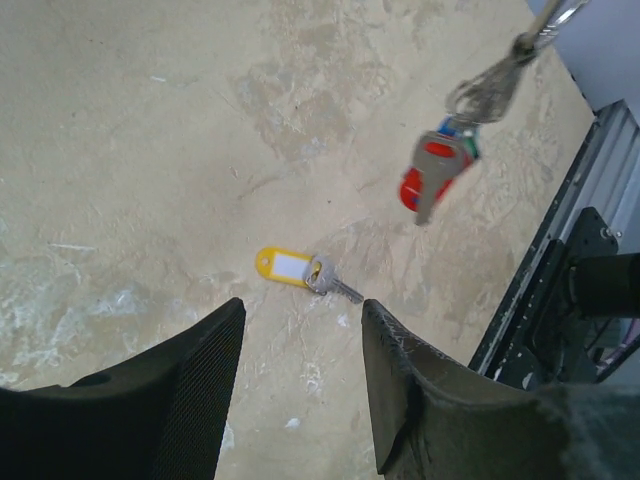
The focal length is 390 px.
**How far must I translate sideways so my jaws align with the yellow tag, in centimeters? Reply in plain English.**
1.9cm left to line up with the yellow tag.

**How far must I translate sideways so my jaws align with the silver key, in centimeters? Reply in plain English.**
0.6cm right to line up with the silver key.

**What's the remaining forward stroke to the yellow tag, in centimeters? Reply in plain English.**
Estimated 8.6cm.

